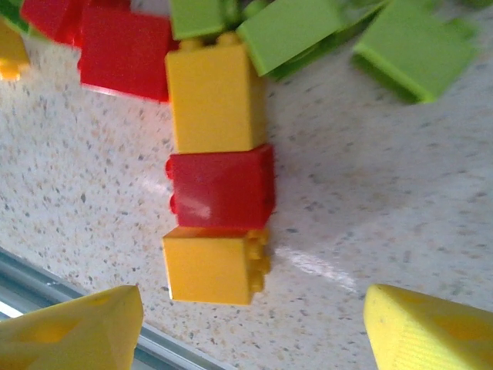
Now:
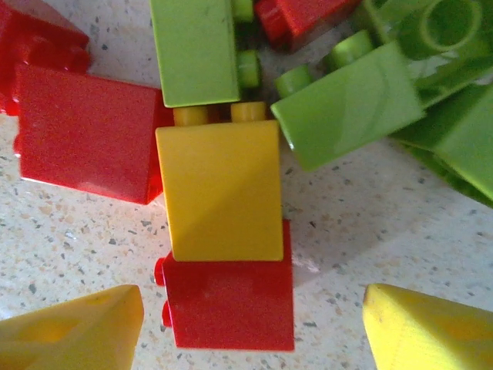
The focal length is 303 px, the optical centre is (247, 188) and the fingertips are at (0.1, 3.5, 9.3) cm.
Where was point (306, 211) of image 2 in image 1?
[287, 127]
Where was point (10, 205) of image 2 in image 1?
[72, 129]
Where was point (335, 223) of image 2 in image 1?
[310, 138]
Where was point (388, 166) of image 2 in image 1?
[351, 86]
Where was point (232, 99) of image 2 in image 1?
[217, 26]
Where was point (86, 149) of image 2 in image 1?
[122, 64]
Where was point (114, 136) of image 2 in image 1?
[140, 55]
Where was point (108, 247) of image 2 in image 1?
[138, 163]
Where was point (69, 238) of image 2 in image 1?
[110, 155]
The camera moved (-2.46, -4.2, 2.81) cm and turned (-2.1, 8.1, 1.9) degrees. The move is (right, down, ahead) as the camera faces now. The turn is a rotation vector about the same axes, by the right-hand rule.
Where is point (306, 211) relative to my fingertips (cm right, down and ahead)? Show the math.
Match in image 1: (287, 127)
Lens distortion: small
Corrected for the turn = (287, 127) rotated by (2.1, -8.1, -1.9) degrees = (242, 115)
Shift in y = 115 − 211 = -96 px
Pixels from centre = 115 − 188 = -73 px
Depth = (focal length × move down − pixels from centre × move ahead) ÷ shift = (303 × (-4.2) − (-73) × 2.81) ÷ (-96) = (-1272.6 − (-205.13)) ÷ (-96) = -1067.47 ÷ (-96) = 11.1 cm
Right of the camera = (x − centre x) × depth ÷ focal length = (306 − 247) × 11.1 ÷ 303 = 2.2 cm
Down from the camera = (y − centre y) × depth ÷ focal length = (211 − 188) × 11.1 ÷ 303 = 0.8 cm
From the fingertips = (right, down, depth) − fingertips = (2.2, 0.8, 11.1) − (0.1, 3.5, 9.3) = (2.1, -2.7, 1.8) cm
If I closed now, would that point be between the fingertips? no
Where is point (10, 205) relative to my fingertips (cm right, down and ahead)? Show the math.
Match in image 1: (72, 129)
Lens distortion: small
Corrected for the turn = (72, 129) rotated by (2.1, -8.1, -1.9) degrees = (5, 118)
Shift in y = 118 − 205 = -87 px
Pixels from centre = 118 − 188 = -70 px
Depth = (focal length × move down − pixels from centre × move ahead) ÷ shift = (303 × (-4.2) − (-70) × 2.81) ÷ (-87) = (-1272.6 − (-196.7)) ÷ (-87) = -1075.9 ÷ (-87) = 12.4 cm
Right of the camera ≈ -9.9 cm
Down from the camera ≈ 0.7 cm
From the fingertips = (right, down, depth) − fingertips = (-9.9, 0.7, 12.4) − (0.1, 3.5, 9.3) = (-10.0, -2.8, 3.1) cm
If I closed now, would that point be between the fingertips? no
